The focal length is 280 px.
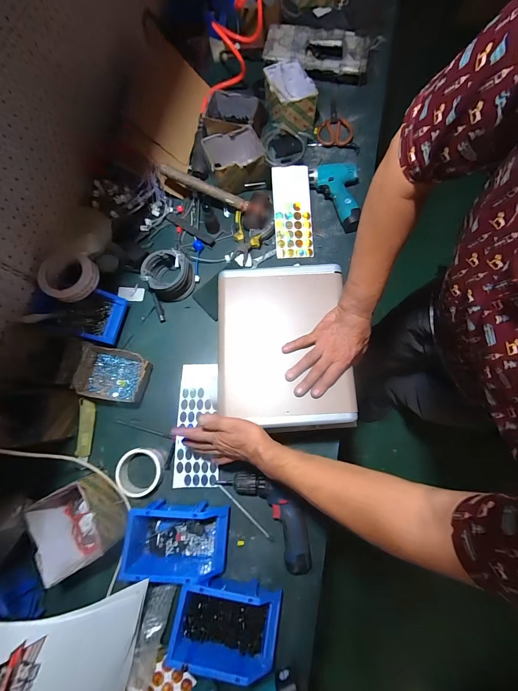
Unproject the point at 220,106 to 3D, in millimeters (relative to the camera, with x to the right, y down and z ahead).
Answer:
(-103, -660, 757)

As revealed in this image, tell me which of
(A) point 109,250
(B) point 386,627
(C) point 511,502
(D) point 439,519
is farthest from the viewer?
(B) point 386,627

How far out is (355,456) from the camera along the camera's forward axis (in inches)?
49.06

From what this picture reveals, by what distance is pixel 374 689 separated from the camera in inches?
43.22

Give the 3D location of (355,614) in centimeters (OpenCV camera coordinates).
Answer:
(43.5, 119.9, 126.8)

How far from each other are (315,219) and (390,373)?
0.737 metres

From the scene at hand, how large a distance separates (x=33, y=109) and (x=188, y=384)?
631 mm

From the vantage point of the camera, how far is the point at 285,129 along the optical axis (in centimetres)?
81.0

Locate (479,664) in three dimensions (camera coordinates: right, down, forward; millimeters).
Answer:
(920, 1321, 1153)

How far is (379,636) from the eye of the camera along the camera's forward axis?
1.226m

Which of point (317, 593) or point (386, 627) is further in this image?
point (386, 627)

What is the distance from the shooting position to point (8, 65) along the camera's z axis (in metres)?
0.508

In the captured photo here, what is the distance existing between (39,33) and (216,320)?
2.103 feet

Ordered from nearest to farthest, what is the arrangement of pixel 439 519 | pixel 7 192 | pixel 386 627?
pixel 439 519 < pixel 7 192 < pixel 386 627

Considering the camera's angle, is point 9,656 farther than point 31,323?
No

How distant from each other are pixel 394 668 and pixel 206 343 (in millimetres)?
1555

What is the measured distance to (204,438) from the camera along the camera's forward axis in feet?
1.670

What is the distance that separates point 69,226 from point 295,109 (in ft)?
2.215

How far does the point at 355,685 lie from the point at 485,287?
1.604 meters

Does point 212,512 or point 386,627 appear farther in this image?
point 386,627

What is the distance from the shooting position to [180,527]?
2.003 ft

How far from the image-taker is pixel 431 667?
1.158 m

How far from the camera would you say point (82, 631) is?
1.519 ft
